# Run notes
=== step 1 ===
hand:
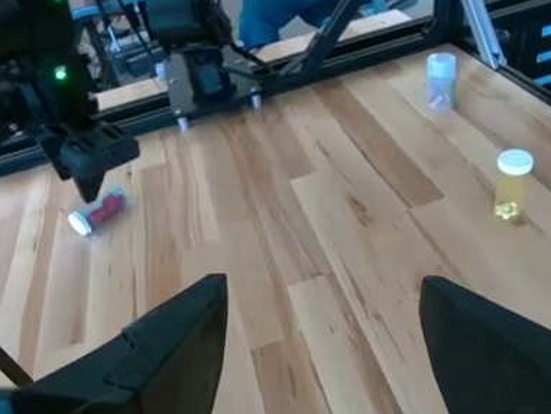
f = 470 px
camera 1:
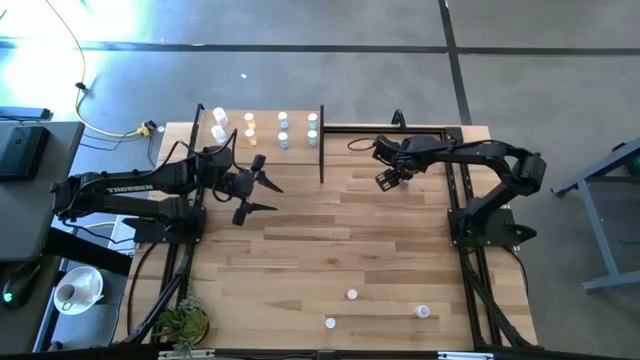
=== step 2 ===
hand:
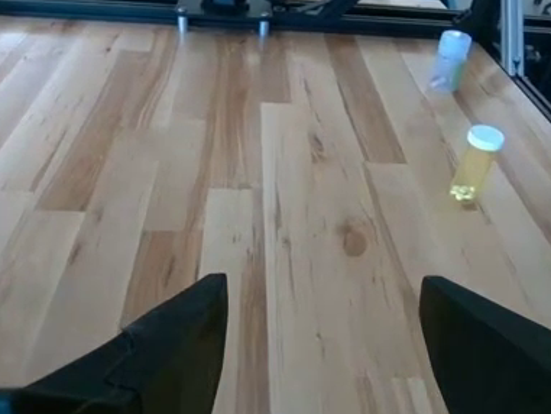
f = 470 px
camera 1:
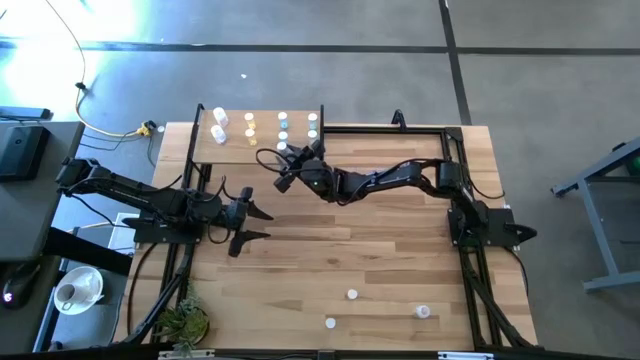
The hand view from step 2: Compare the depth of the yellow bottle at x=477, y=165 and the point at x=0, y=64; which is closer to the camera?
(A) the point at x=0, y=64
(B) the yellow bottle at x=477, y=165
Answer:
(B)
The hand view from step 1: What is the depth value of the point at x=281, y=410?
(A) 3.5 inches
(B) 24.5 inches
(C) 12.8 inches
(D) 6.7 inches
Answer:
(C)
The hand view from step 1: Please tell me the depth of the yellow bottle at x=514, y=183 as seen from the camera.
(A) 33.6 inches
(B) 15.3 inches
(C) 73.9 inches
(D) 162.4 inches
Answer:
(B)
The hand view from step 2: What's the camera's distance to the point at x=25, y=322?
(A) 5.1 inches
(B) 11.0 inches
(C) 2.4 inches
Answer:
(B)
